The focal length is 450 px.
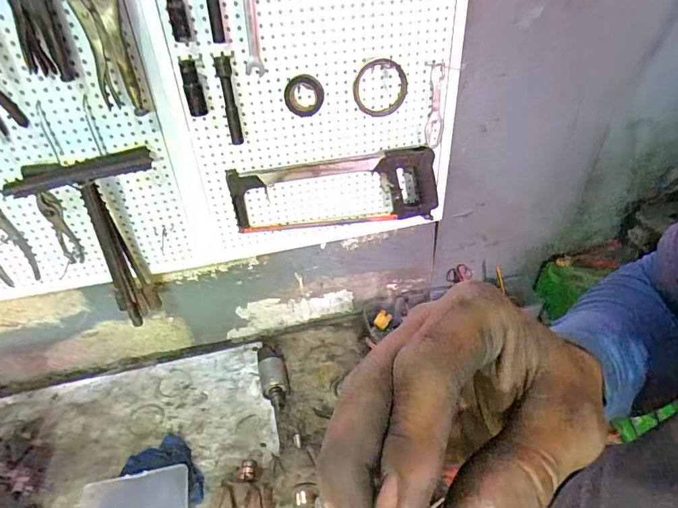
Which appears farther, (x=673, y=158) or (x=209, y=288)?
(x=673, y=158)

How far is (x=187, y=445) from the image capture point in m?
0.879

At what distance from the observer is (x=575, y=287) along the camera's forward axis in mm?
1130

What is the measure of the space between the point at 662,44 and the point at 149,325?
4.083 ft

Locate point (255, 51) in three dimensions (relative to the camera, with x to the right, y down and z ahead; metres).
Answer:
(-0.127, -0.309, 0.687)

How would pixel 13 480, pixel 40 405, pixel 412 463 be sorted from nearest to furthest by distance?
pixel 412 463 < pixel 13 480 < pixel 40 405

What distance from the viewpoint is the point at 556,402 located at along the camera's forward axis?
15.8cm

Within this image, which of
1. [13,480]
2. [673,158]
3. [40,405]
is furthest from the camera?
[673,158]

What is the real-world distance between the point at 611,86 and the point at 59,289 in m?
1.199

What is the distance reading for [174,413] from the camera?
94.0 cm

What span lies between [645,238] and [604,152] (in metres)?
0.228

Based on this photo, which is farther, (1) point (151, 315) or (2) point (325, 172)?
(1) point (151, 315)

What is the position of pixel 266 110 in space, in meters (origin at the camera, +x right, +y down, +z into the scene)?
(-0.121, -0.240, 0.752)

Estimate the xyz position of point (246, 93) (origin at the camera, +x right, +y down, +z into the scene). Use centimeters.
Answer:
(-14.9, -25.9, 72.6)

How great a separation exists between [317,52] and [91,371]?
2.888 ft

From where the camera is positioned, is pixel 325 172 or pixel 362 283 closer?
pixel 325 172

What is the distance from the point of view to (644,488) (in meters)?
0.246

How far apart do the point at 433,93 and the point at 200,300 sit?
66.2cm

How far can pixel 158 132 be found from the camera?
731mm

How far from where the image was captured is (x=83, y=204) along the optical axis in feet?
2.509

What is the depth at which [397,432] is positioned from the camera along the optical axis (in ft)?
0.448

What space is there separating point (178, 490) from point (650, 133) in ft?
4.229

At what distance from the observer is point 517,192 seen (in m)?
1.089
